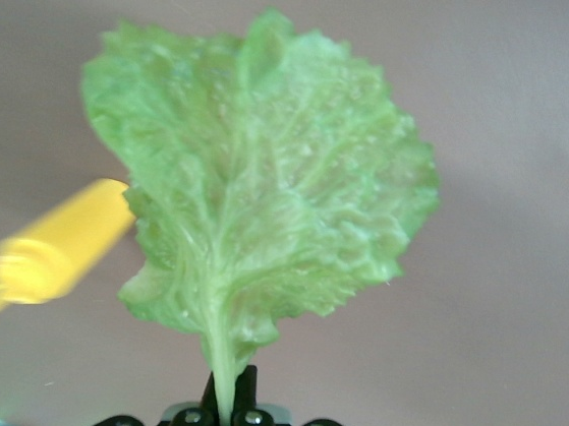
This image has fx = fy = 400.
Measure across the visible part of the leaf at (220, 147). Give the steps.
Real size: about 13.8 cm
Opposite edges: (119, 27), (347, 299)
Size in the image = sqrt((347 - 119)^2 + (299 - 27)^2) = 355 px
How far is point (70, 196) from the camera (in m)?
0.39
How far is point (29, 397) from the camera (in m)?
0.54
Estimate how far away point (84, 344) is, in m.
0.48
